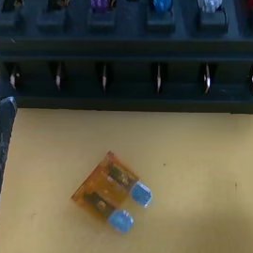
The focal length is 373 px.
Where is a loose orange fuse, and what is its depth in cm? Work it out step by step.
Position in the image: (113, 197)
Edge pixels: (96, 218), (134, 172)
Size in the image = sqrt((134 - 96)**2 + (218 - 172)**2) = 60 px
Actual size ~ 1.8 cm
Distance = focal length * actual size / size in the image = 373 * 1.8 / 60 = 11.2 cm
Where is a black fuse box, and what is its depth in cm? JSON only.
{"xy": [139, 35], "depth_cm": 10.8}
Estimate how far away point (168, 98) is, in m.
0.12
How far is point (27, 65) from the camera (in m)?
0.12
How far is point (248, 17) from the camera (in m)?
0.11
